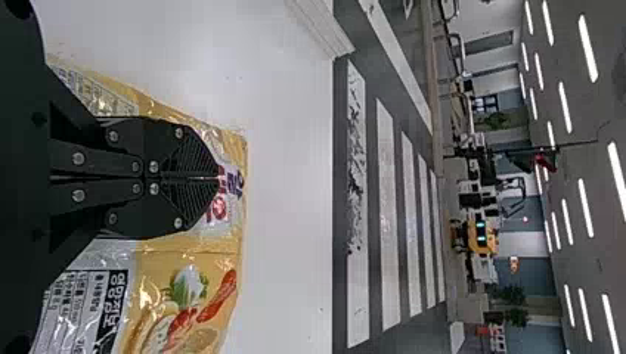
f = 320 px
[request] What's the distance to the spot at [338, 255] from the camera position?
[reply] 2.18 meters
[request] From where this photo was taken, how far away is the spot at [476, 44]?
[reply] 11.31 meters
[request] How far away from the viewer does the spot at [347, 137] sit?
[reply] 2.54 meters
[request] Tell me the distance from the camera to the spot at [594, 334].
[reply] 7.27 meters
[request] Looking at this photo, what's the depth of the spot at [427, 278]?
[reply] 4.48 meters
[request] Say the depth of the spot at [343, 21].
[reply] 2.77 meters
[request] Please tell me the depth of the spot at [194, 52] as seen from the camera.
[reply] 0.30 meters
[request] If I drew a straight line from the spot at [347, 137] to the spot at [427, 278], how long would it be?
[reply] 2.91 meters
